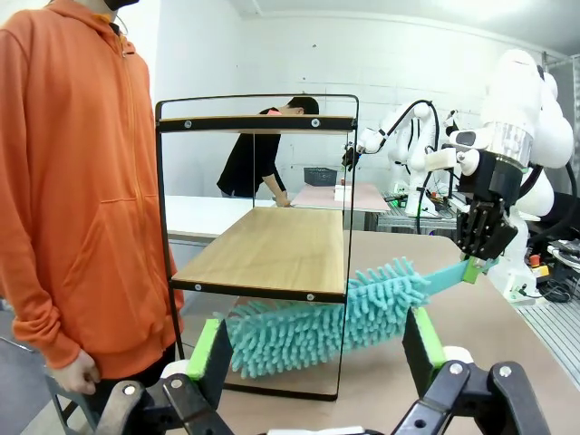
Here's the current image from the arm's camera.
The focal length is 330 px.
Query: For the spot at column 206, row 179 and the spot at column 415, row 178, whose distance to the camera is larger?
Result: spot at column 206, row 179
Query: For the spot at column 75, row 288 and the spot at column 338, row 41, whose distance to the camera is larger?
Result: spot at column 338, row 41
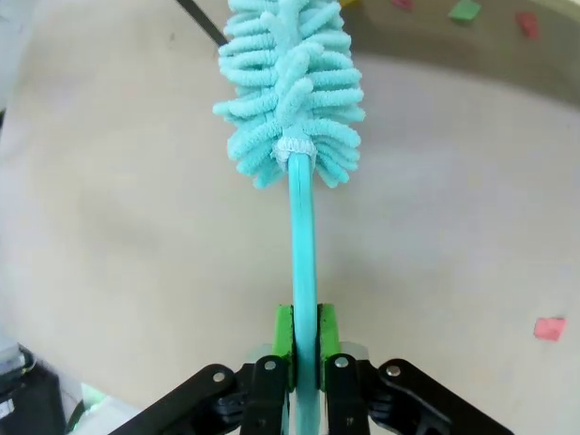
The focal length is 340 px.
Query: For the spot at column 94, row 412 and the spot at column 330, row 241, whose distance to the camera is larger?
Result: spot at column 94, row 412
Query: For the spot at column 418, row 198 and the spot at column 99, row 30, whose distance to the camera is larger?
Result: spot at column 99, row 30
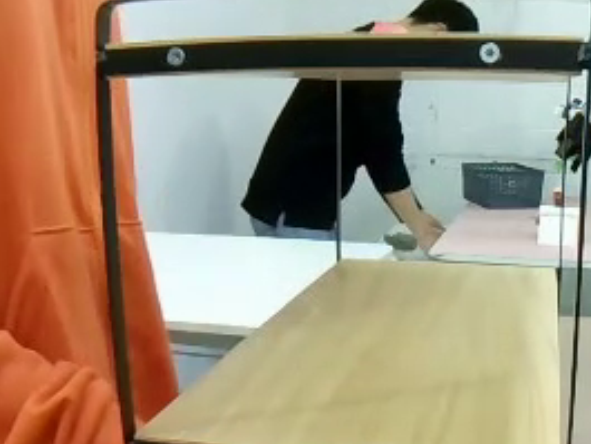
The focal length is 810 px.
Query: For the spot at column 473, row 143 and the spot at column 567, row 242, whose distance to the camera is larger?
Result: spot at column 473, row 143
Query: For the spot at column 529, row 126 and the spot at column 97, row 306, whose distance to the camera is larger?
Result: spot at column 529, row 126
